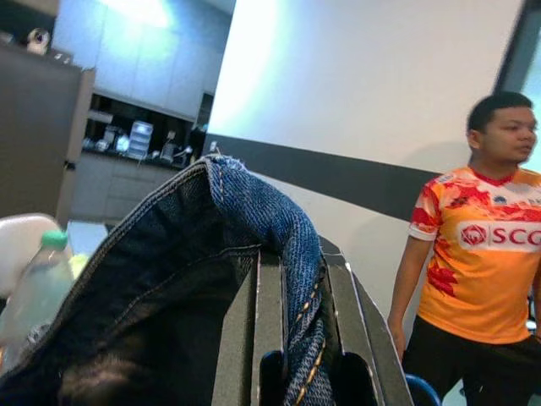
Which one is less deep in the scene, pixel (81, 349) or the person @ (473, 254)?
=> Pixel (81, 349)
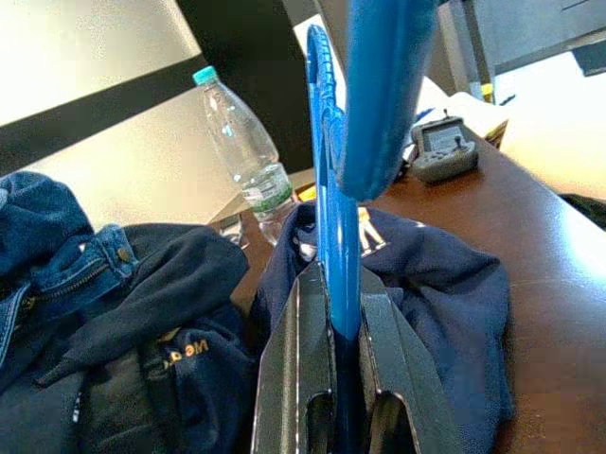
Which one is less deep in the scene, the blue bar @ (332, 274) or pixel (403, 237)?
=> The blue bar @ (332, 274)
